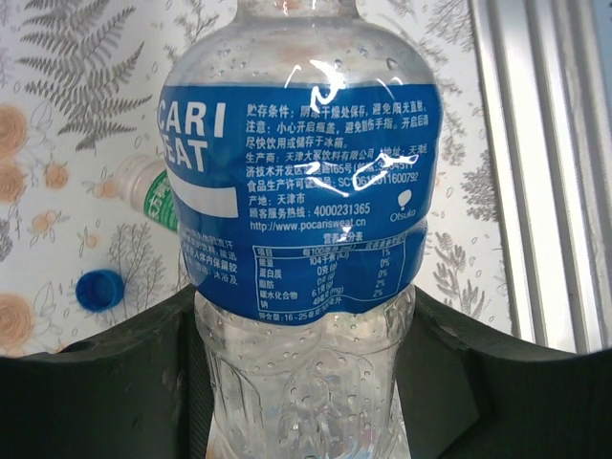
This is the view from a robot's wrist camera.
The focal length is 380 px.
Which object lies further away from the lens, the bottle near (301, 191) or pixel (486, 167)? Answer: pixel (486, 167)
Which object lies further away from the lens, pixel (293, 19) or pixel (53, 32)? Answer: pixel (53, 32)
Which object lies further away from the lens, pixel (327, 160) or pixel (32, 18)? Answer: pixel (32, 18)
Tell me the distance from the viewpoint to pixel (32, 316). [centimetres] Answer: 28.2 cm
